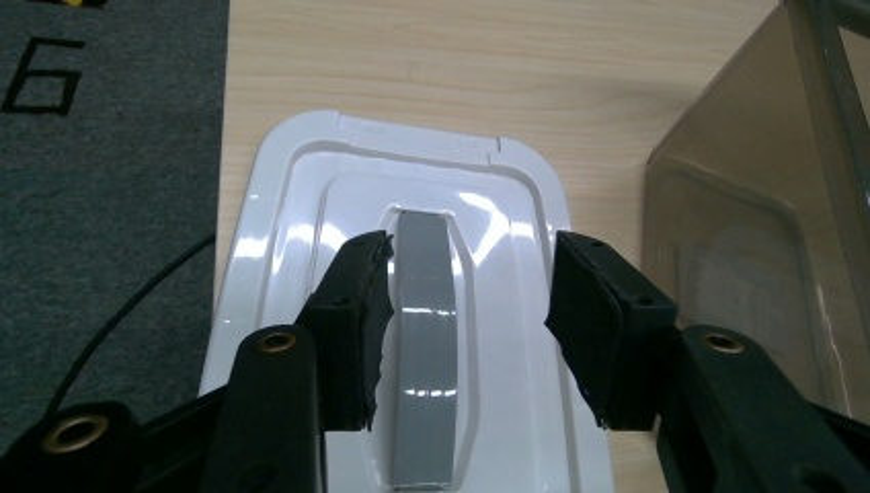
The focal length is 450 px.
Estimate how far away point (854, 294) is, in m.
0.130
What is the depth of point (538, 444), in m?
0.198
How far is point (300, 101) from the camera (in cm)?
25.5
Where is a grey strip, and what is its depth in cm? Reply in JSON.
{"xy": [423, 272], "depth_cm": 20.4}
